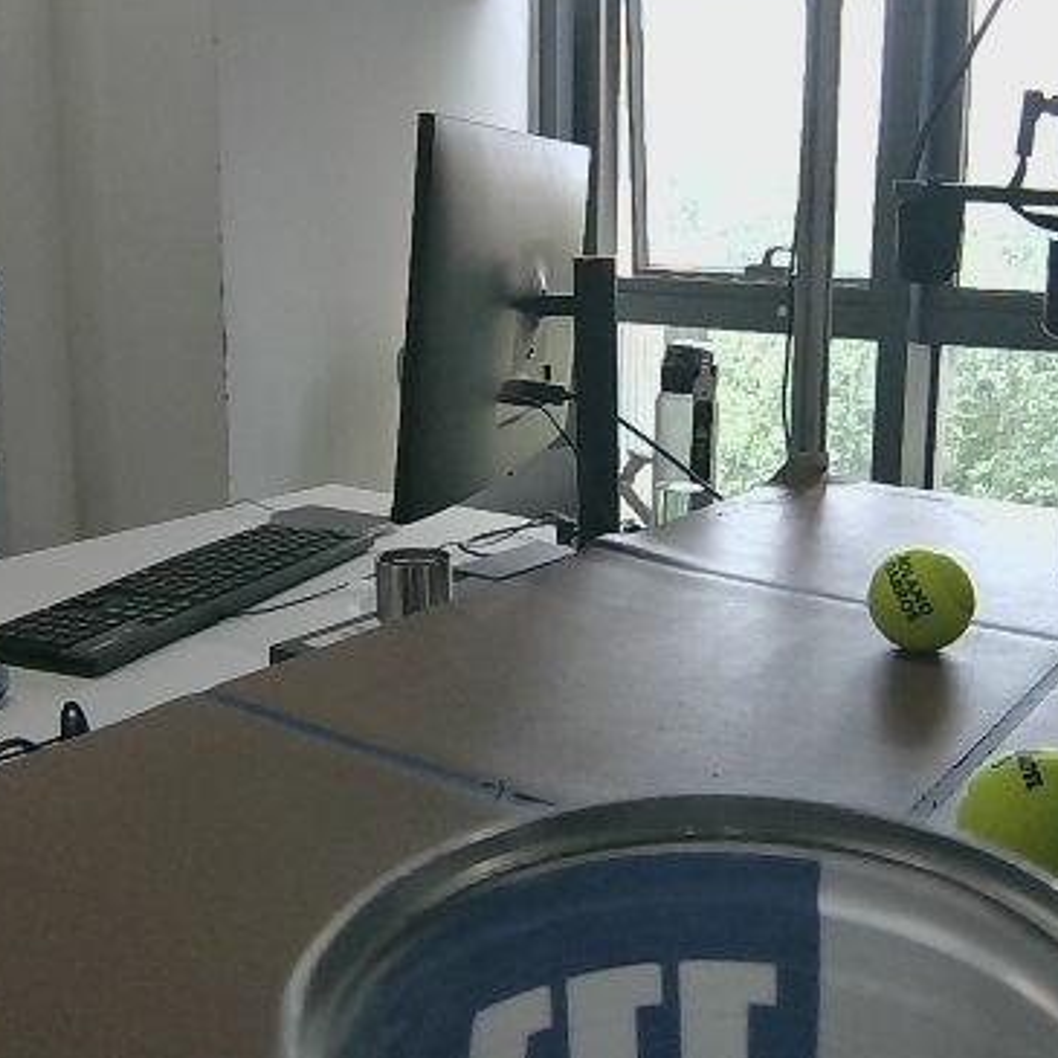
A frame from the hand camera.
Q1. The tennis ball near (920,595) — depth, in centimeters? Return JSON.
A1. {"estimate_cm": 86.4}

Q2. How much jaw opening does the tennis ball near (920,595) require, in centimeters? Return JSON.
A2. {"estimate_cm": 6.5}

